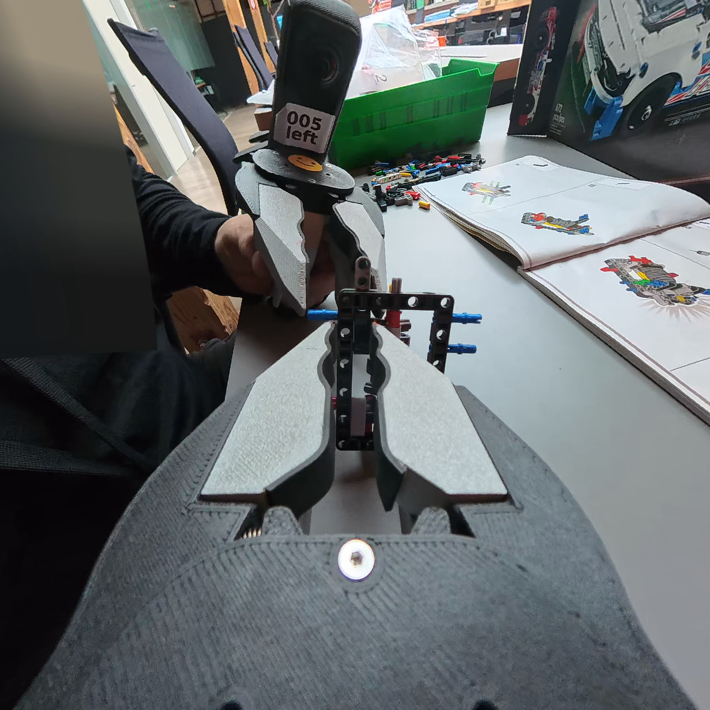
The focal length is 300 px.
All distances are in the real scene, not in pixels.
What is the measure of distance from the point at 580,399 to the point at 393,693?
0.20 metres

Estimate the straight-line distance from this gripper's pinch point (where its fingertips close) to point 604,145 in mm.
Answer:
497

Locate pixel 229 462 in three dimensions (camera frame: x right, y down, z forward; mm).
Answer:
(-30, 25, 70)

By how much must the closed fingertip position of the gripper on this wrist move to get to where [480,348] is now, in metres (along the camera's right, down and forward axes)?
(0.095, 0.009, 0.073)

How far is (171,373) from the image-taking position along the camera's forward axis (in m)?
0.27

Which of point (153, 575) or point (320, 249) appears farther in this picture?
point (320, 249)

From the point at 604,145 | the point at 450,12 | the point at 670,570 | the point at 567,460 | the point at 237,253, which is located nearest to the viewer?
the point at 670,570

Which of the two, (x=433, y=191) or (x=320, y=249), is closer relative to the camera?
(x=320, y=249)

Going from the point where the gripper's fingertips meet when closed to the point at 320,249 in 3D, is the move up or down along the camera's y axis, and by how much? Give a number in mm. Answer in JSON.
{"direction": "up", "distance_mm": 70}

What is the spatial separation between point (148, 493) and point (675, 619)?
0.638ft

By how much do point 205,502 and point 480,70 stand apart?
29.09 inches

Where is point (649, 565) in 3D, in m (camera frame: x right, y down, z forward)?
(0.128, 0.092, 0.130)

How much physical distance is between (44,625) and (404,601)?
9.44 inches

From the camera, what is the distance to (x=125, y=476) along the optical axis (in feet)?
0.63

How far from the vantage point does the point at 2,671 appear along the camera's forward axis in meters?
0.15

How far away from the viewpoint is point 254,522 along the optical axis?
0.06 metres

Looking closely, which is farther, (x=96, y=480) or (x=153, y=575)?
(x=96, y=480)

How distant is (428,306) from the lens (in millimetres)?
147

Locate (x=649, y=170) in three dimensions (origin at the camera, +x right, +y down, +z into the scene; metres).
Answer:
(0.342, -0.214, 0.346)

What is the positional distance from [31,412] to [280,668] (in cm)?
20.6

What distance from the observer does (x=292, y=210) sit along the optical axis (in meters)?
0.18

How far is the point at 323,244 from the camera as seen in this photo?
23.7 centimetres

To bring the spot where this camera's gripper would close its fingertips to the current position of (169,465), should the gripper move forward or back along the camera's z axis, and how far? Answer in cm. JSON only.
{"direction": "back", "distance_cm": 8.3}

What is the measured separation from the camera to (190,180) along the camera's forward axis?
3.58m

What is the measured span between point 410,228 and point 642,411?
291mm

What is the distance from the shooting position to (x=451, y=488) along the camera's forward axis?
0.07 metres

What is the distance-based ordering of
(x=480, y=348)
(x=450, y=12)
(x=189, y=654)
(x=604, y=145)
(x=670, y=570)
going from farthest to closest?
(x=450, y=12), (x=604, y=145), (x=480, y=348), (x=670, y=570), (x=189, y=654)
